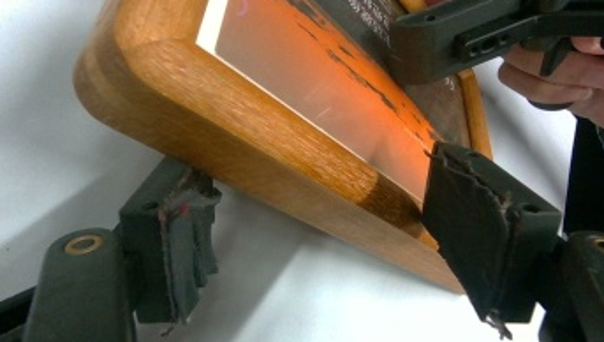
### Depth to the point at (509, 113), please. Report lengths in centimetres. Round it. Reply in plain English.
Its depth is about 26 centimeters.

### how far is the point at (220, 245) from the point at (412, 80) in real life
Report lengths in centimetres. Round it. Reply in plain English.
Somewhere around 8 centimeters.

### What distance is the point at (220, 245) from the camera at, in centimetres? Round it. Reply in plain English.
I'd estimate 12 centimeters.

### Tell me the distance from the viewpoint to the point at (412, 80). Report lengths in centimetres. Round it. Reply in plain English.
The point at (412, 80) sits about 13 centimeters away.

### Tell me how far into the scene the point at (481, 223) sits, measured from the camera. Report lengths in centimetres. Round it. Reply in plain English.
8 centimeters, roughly.

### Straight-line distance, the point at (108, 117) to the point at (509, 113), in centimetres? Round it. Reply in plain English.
Around 26 centimeters, point to point.

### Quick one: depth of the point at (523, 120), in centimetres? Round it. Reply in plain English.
Depth: 27 centimeters.

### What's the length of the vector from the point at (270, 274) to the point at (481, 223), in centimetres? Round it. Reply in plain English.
Approximately 7 centimeters.

